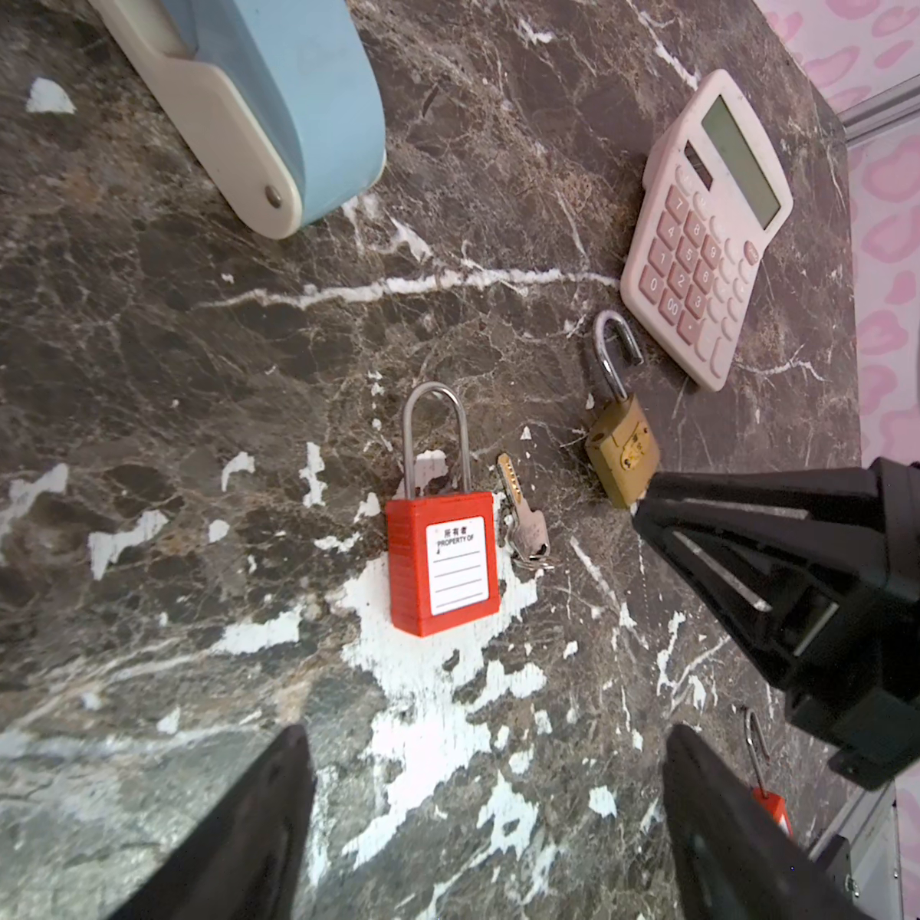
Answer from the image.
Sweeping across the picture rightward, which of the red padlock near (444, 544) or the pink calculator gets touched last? the pink calculator
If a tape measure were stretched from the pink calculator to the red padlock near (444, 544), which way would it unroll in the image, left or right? left
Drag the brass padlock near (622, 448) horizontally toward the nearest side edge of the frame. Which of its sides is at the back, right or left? left
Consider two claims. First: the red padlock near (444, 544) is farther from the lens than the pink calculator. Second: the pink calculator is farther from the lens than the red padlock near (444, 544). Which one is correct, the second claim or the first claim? the second claim
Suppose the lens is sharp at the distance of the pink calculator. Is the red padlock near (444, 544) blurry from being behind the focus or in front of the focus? in front of the focus
